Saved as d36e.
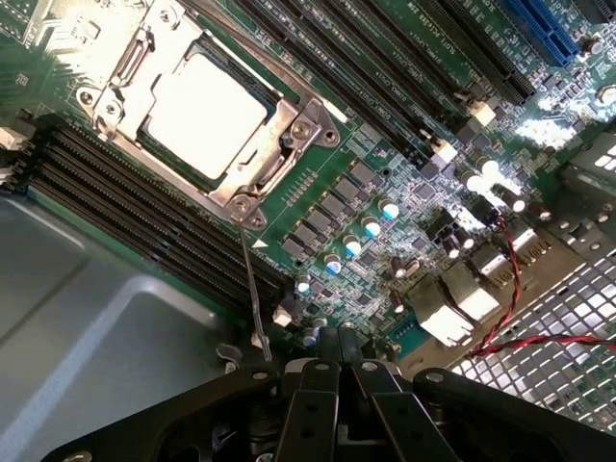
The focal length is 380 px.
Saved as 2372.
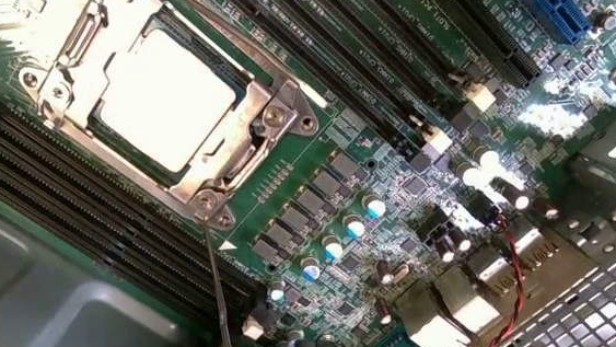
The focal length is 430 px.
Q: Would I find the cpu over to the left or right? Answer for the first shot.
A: left
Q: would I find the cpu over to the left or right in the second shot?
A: left
